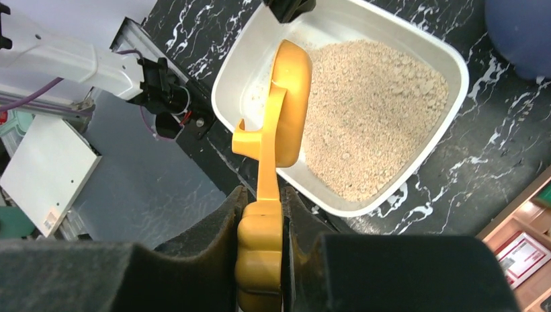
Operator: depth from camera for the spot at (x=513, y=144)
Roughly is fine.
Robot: 0.39m.
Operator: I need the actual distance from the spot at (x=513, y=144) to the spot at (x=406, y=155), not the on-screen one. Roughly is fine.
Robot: 0.14m.
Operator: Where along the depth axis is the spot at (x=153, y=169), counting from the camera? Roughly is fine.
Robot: 0.69m.
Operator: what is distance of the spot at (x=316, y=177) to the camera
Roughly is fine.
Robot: 0.51m.
